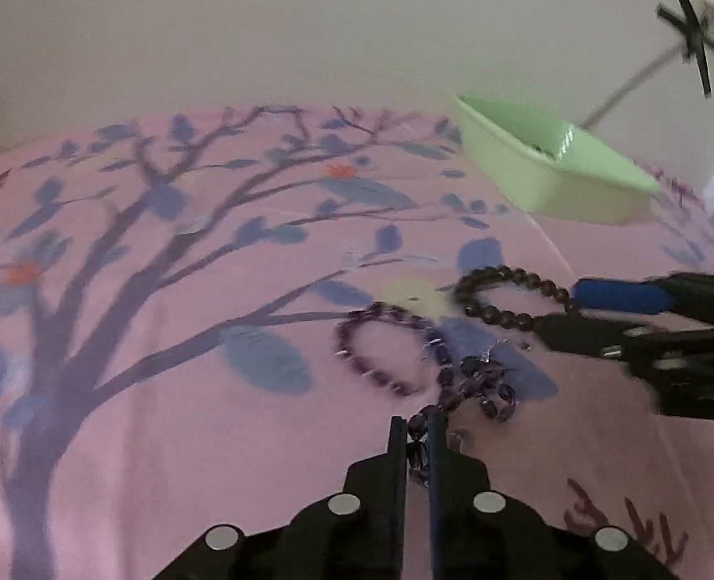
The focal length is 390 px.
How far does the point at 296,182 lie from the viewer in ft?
0.875

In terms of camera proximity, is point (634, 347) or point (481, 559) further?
point (634, 347)

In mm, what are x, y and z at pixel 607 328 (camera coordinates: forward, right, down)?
(146, 108, 15)

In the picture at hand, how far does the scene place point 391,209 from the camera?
0.833 ft

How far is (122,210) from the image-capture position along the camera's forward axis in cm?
22.3

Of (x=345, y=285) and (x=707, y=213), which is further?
(x=707, y=213)

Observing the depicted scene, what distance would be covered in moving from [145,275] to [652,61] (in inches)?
22.74

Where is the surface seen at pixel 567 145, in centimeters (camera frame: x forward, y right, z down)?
(38.5, 23.4, -17.4)

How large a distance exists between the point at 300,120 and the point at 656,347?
0.348 metres

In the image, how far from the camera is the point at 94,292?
0.170 m

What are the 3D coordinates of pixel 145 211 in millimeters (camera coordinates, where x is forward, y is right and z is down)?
(224, -137, -53)

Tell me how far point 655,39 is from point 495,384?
499mm

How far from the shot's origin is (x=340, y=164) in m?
0.296

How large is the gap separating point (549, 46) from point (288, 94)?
0.918ft

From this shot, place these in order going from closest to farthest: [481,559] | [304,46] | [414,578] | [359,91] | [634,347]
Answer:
1. [481,559]
2. [414,578]
3. [634,347]
4. [304,46]
5. [359,91]

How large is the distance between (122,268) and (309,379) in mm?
122

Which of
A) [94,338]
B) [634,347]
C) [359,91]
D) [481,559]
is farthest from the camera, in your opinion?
[359,91]

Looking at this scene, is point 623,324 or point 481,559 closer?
point 481,559

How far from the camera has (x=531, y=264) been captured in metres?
0.231

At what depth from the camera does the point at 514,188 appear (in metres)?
0.285

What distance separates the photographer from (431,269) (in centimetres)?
21.2

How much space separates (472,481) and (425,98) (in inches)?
15.21

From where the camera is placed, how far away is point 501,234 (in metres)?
0.251
